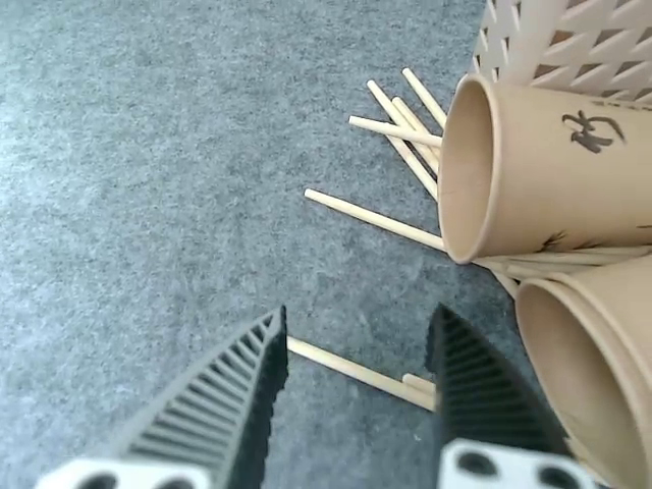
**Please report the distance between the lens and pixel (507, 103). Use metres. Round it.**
Pixel (507, 103) appears at a camera distance of 0.16 metres.

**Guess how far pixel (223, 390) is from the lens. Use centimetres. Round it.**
The distance between the lens and pixel (223, 390) is 10 centimetres.

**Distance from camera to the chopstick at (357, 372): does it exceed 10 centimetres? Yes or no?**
yes

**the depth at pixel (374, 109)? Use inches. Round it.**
The depth of pixel (374, 109) is 10 inches.

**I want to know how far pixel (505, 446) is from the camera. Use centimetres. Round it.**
The distance between the lens and pixel (505, 446) is 8 centimetres.

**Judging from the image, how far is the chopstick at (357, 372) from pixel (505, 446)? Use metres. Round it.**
distance from the chopstick at (357, 372) to pixel (505, 446) is roughly 0.12 metres

